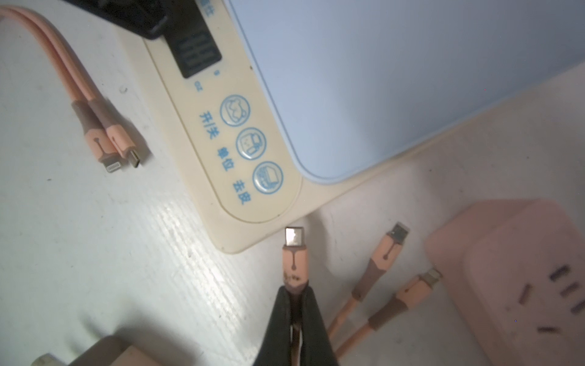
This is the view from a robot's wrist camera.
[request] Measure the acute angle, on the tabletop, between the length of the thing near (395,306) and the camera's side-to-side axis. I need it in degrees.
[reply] 39 deg
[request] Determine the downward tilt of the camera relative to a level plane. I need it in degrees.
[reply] 88 deg
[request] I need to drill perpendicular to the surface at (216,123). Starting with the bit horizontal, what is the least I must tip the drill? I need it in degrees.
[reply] 89 deg
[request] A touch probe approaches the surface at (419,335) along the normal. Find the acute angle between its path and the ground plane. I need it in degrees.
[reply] 90 deg
